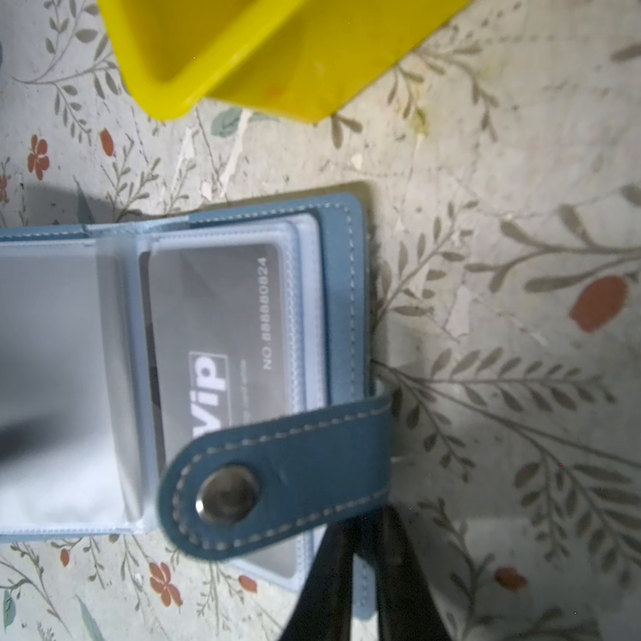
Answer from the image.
the move, not forward, that aims the claw at the yellow tray at 167,39? Adjust 1.4 inches to the left and 3.9 inches up.
Please estimate how far the yellow tray at 167,39 lies ahead of the gripper tips along its pointing axis. About 0.5 inches, forward only.
